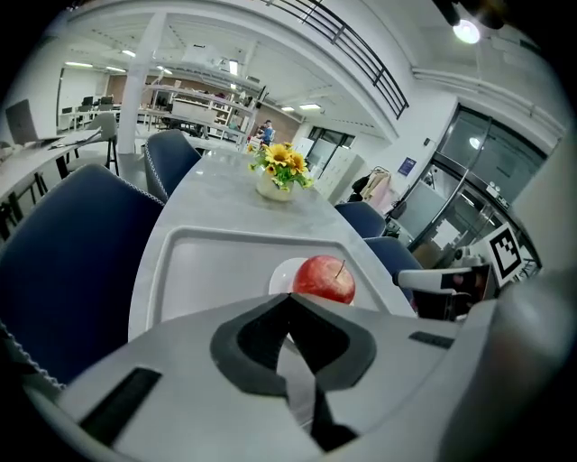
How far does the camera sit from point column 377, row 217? about 31.3 in
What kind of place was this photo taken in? It was taken inside a bright, open office-like room with white walls and a high ceiling.
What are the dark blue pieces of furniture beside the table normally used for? They are chairs, which are normally used for sitting on.
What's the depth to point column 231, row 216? about 11.7 in
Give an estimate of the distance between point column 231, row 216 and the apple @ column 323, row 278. about 9.5 in
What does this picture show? A gripper reaches toward a red apple on a light tray on a long table, with yellow flowers farther back and dark blue chairs along the sides.
